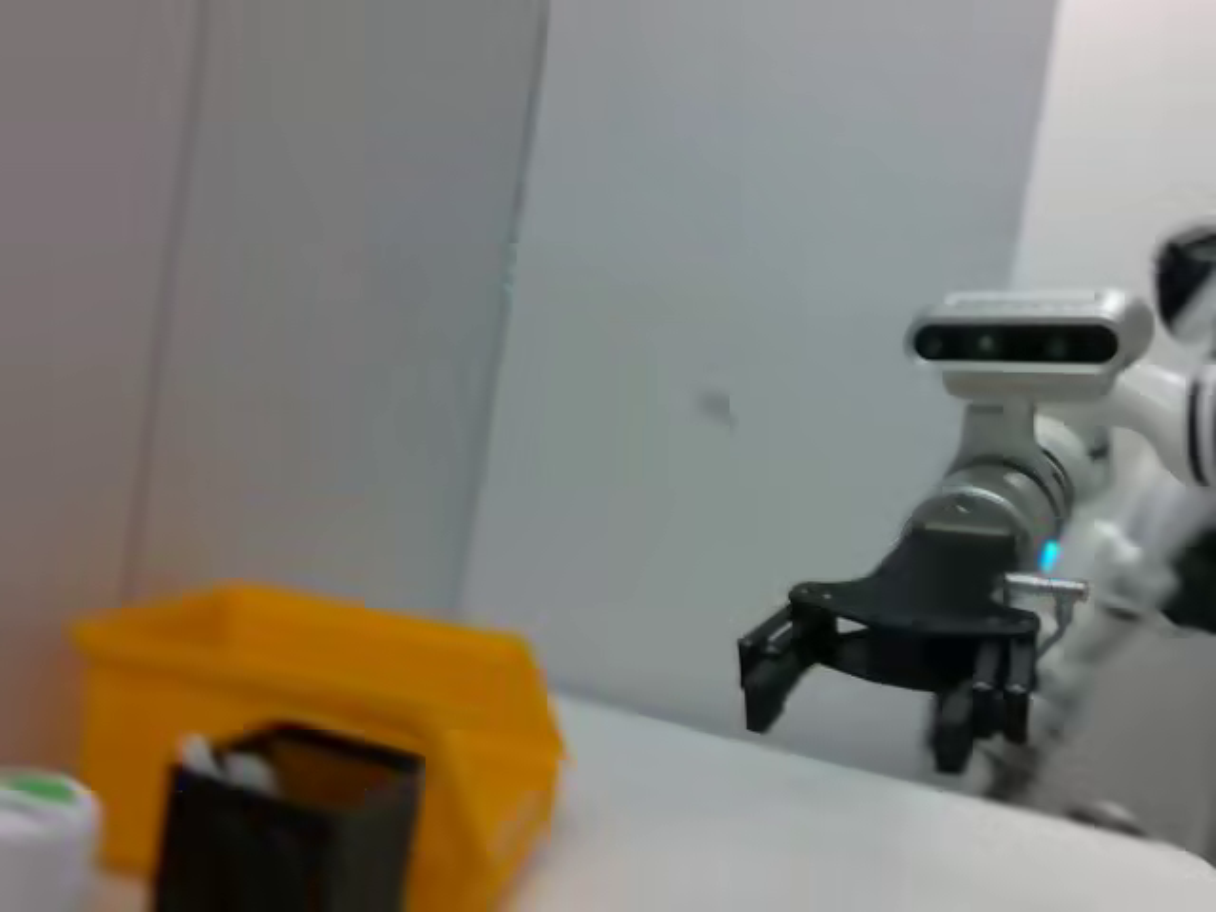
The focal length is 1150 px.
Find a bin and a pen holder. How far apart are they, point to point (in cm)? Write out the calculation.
Bin: at (325, 705), depth ≈ 52.5 cm
Pen holder: at (287, 819), depth ≈ 41.3 cm
Offset across the image ≈ 2.1 cm
Depth offset = 52.5 - 41.3 = 11.2 cm
Total distance = sqrt(offset across the image^2 + depth offset^2) = sqrt(2.1^2 + 11.2^2) = 11.4 cm
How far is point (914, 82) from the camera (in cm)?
90.1
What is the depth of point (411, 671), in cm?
65.2
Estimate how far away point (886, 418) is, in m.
0.92
